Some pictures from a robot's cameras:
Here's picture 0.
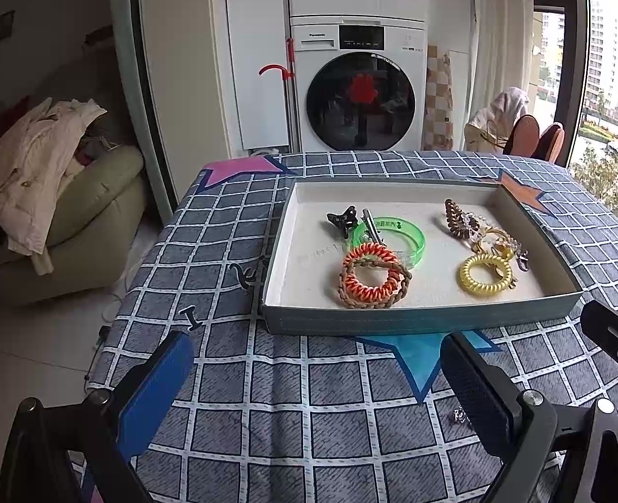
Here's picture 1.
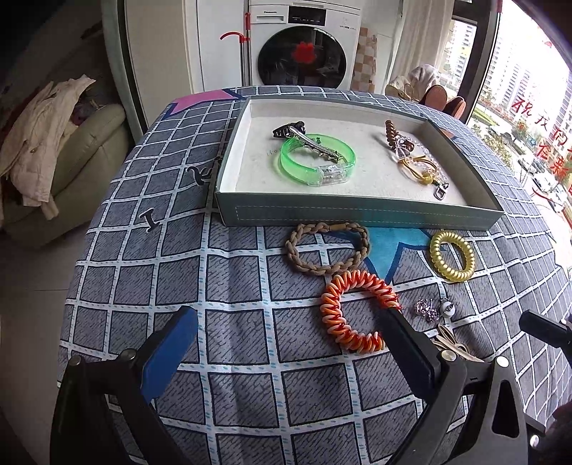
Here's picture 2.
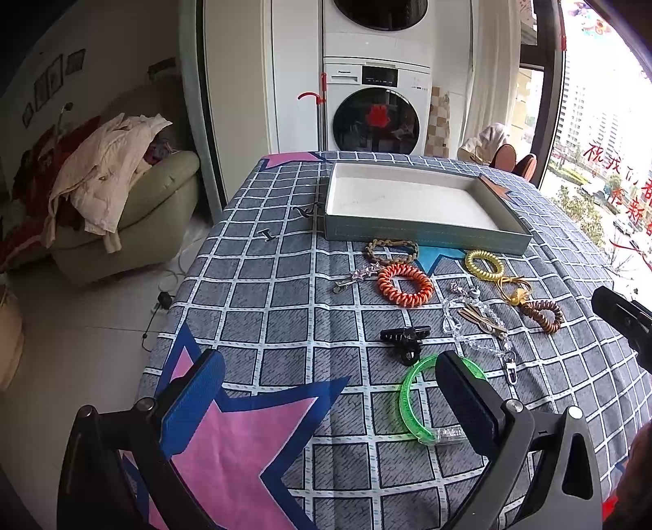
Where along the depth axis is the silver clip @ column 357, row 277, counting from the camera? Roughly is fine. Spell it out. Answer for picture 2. Twenty-four centimetres
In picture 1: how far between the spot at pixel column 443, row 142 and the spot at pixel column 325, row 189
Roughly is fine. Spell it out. Twenty-three centimetres
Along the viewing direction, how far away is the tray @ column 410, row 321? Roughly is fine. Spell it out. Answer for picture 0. Twenty-one centimetres
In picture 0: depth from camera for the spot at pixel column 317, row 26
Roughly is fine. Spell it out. Ninety-six centimetres
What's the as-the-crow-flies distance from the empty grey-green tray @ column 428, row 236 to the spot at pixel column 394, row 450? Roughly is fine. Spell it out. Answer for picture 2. Twenty-three centimetres
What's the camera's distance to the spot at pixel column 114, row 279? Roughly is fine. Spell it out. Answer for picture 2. One hundred centimetres
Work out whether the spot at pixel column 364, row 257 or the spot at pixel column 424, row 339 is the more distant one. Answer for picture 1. The spot at pixel column 364, row 257
